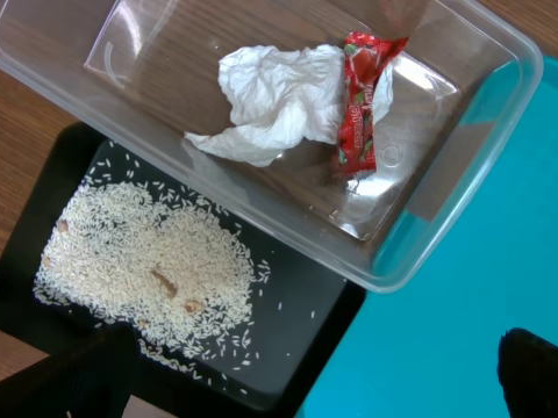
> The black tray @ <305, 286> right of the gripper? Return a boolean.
False
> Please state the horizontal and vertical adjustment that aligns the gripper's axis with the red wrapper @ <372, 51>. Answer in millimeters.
Move 41 mm to the right and 54 mm up.
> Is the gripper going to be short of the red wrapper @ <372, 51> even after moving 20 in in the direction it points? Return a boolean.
False
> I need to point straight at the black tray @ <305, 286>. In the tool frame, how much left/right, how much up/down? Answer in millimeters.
The alignment correction needed for the black tray @ <305, 286> in the gripper's own frame is 15 mm to the left and 140 mm down.
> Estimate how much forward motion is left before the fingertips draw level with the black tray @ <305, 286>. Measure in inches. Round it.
The black tray @ <305, 286>: 8 in.
